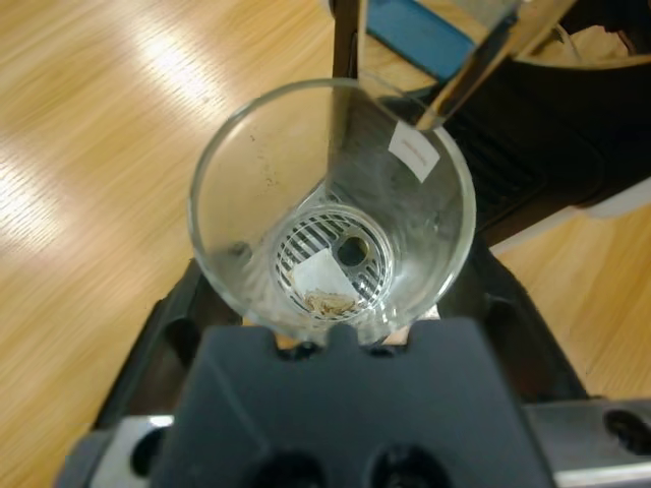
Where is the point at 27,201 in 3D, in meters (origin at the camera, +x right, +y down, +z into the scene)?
(-0.184, -0.038, 0.178)

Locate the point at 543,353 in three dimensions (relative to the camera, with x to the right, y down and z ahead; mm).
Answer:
(48, 20, 68)

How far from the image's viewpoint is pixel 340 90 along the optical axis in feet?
0.295

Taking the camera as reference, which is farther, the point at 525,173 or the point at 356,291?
the point at 356,291

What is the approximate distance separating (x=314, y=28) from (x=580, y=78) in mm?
228

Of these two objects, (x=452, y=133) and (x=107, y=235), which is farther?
(x=107, y=235)

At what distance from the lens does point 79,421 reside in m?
0.152

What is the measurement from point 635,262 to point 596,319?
0.176 ft

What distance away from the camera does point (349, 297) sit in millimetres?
146

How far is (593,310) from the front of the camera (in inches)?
7.36

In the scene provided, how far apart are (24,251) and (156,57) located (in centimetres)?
15.4

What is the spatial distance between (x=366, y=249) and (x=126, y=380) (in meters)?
0.109

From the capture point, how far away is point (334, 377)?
50 millimetres

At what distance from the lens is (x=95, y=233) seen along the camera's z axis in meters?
0.177

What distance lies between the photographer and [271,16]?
8.94 inches

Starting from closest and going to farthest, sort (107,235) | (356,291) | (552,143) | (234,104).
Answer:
(552,143) → (356,291) → (107,235) → (234,104)

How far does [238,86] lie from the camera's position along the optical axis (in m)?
0.209

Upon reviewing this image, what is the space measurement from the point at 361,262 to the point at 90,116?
0.204m

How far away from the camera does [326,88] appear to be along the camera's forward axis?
8.9 cm

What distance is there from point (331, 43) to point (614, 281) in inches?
10.10

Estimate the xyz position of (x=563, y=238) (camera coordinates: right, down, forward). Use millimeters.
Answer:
(152, -17, 198)

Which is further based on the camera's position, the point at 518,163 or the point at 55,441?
the point at 55,441

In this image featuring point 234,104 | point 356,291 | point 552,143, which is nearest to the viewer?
point 552,143
